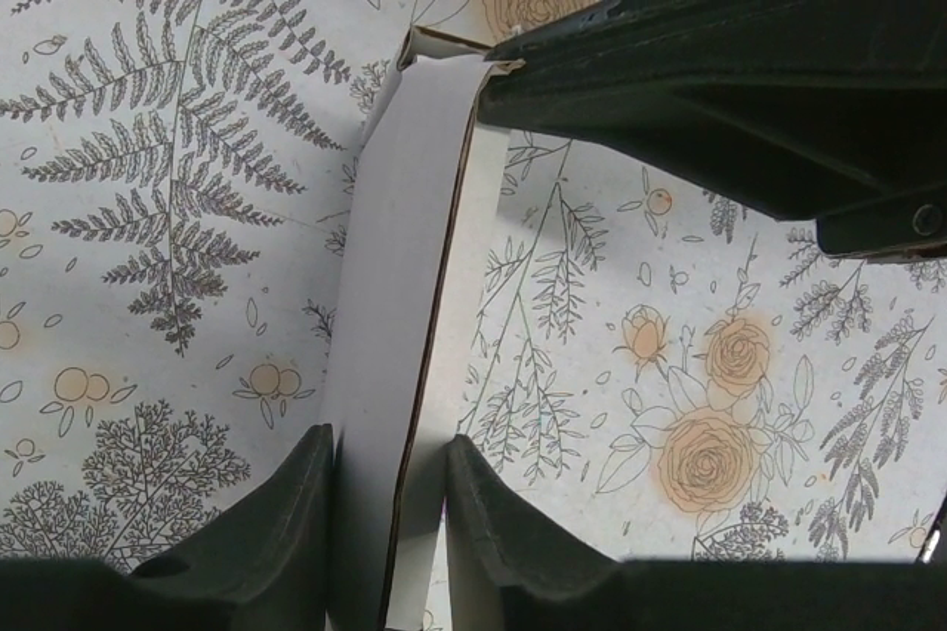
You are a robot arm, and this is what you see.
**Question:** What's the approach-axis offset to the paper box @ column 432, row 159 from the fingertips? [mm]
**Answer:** 36mm

